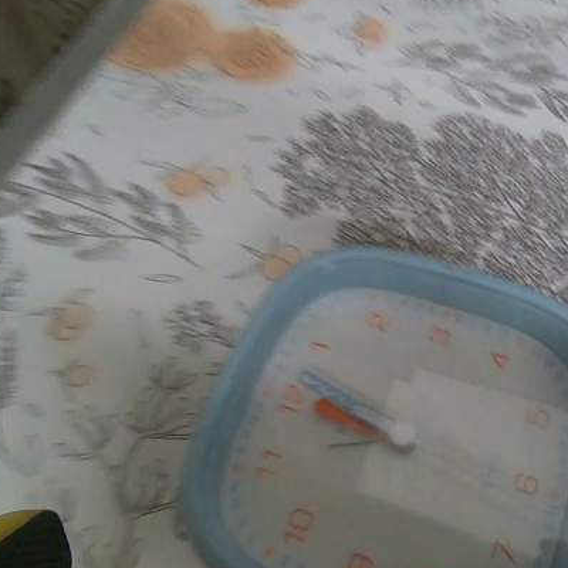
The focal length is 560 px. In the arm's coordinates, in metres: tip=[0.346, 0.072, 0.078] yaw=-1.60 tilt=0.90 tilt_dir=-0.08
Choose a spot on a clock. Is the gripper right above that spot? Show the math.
Clock: at (412, 460)
Where the gripper would land: (325, 548)
Error right in the image ≈ 0.020 m
Error up in the image ≈ 0.019 m
Image right, in the arm's axes = (cos(yaw), sin(yaw)) = (cos(-1.60), sin(-1.60)) = (-0.029, -1.000)
Image up, in the arm's axes = (-sin(yaw), cos(yaw)) = (1.000, -0.029)
Move = error right × image right + error up × image up = 0.020 × (-0.029, -1.000) + 0.019 × (1.000, -0.029) = (0.018, -0.021) m
New position = tip + move = (0.346, 0.072) + (0.018, -0.021) = (0.364, 0.051) m
Distance to move = √(0.018² + (-0.021)²) = 0.028 m
Lined up (within 0.02 m)? 0.028 ≥ 0.02, so no
